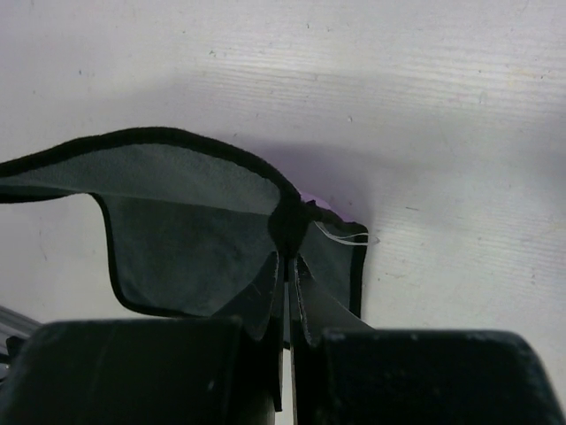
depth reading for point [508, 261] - 0.25 metres
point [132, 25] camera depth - 0.31 metres
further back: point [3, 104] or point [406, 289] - Point [3, 104]
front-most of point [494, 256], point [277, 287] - Point [277, 287]
